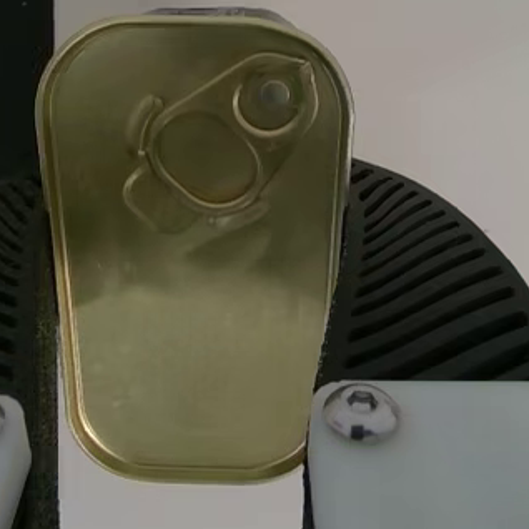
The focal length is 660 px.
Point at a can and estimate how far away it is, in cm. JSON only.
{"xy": [195, 125], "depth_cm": 10.6}
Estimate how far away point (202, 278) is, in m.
0.113
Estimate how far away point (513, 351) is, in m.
0.078
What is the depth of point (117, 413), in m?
0.119
